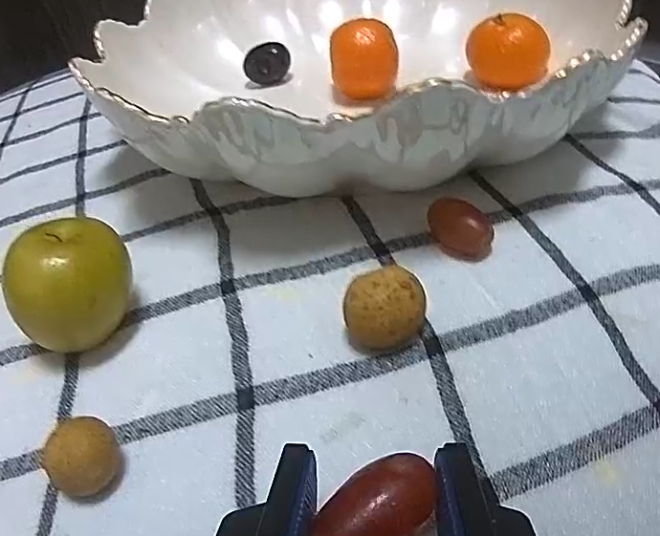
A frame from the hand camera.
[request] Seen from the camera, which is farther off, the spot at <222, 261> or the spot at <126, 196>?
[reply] The spot at <126, 196>
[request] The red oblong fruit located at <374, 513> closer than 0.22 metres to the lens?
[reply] Yes
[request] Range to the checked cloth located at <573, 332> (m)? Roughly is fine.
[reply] About 0.18 metres
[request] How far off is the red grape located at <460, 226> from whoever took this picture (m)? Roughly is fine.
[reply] About 0.21 metres
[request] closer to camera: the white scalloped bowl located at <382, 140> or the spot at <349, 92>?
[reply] The white scalloped bowl located at <382, 140>
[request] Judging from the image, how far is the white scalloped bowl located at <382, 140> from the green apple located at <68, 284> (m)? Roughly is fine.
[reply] About 0.11 metres
